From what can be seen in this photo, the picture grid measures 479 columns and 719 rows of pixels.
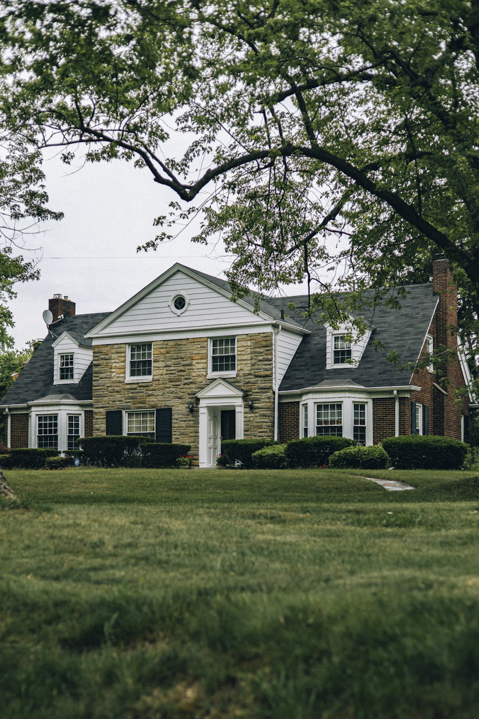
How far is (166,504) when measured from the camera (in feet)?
40.6

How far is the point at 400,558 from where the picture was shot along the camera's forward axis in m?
6.17

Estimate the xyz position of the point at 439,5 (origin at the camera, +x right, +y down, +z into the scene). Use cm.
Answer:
(324, -573, 1159)

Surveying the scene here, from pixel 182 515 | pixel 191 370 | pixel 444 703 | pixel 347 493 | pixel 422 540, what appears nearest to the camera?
pixel 444 703

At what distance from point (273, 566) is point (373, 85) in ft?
35.1

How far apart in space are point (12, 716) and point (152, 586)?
1554 millimetres

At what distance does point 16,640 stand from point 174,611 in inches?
41.8

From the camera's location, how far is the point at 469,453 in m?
26.1

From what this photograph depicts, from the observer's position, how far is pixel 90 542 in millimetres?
7145

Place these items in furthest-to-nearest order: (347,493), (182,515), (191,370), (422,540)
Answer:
(191,370) → (347,493) → (182,515) → (422,540)

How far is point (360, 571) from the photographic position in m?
5.66

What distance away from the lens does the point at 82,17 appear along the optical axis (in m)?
11.3

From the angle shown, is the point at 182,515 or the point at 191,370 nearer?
the point at 182,515

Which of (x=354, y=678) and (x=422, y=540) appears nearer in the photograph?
(x=354, y=678)

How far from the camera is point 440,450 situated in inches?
935

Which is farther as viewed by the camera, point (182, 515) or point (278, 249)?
point (278, 249)

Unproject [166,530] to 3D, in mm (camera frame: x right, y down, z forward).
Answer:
(-813, 1914, 8031)

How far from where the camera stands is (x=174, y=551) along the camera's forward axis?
674 centimetres

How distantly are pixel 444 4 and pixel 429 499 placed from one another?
8591mm

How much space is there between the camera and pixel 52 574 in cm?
593

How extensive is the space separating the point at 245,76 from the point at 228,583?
991 cm

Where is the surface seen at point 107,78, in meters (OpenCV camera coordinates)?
(-2.42, -5.12, 13.09)

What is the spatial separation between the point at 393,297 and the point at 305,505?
23.0 feet
